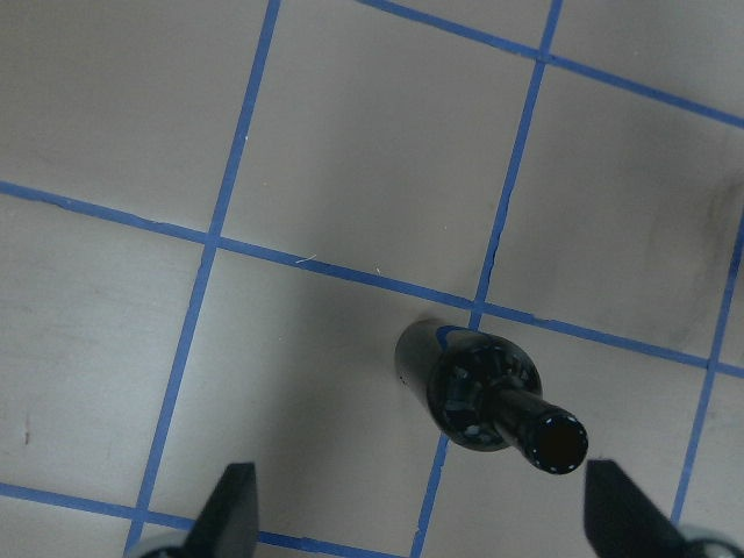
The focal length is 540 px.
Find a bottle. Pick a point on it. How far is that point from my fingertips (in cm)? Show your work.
Where the fingertips would meet: pixel (416, 473), depth ≈ 16.0 cm
Bottle: pixel (479, 386), depth ≈ 31.4 cm
Ahead = object depth - fingertip depth = 31.4 - 16.0 = 15.4 cm
Right of the fingertips ≈ 4.8 cm
Down from the fingertips ≈ 0.5 cm
Straight-line distance = √(ahead² + right² + down²) = √(15.4² + 4.8² + 0.5²) = 16.1 cm
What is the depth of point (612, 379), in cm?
51.0
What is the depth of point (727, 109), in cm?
52.3
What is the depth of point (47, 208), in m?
0.440
